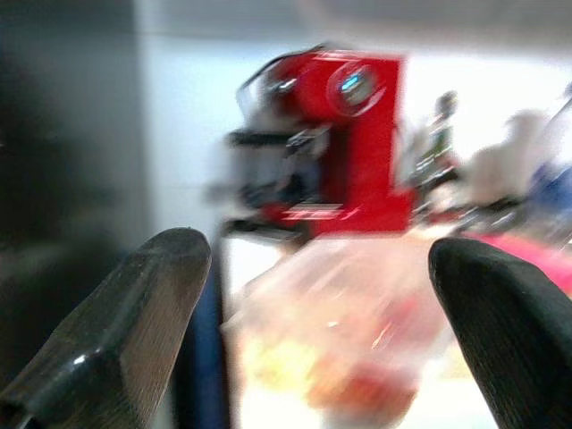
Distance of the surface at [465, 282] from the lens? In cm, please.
That's 8.4 centimetres.
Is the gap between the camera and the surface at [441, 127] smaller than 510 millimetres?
No.
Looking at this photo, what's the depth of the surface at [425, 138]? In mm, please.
Roughly 697 millimetres.
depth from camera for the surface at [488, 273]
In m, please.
Maybe 0.076 metres.
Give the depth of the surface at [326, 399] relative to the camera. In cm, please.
24.8 centimetres.
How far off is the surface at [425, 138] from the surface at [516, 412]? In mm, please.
693 millimetres
